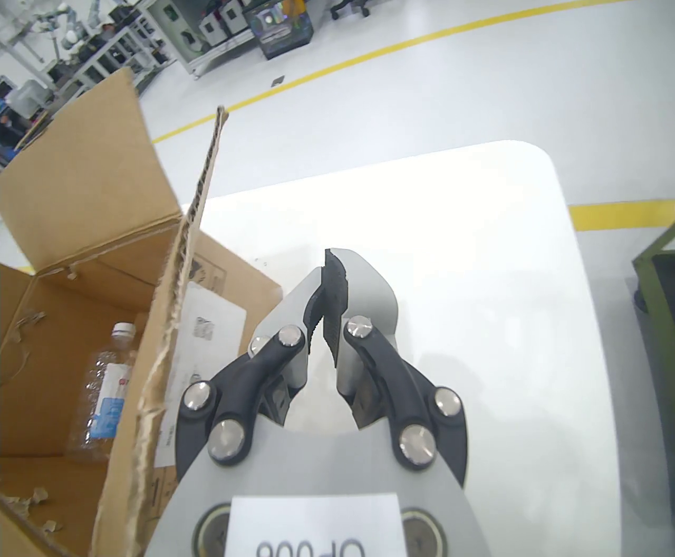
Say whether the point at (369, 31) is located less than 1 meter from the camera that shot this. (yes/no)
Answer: no
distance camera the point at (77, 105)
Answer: 0.18 meters
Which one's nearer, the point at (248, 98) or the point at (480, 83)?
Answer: the point at (480, 83)
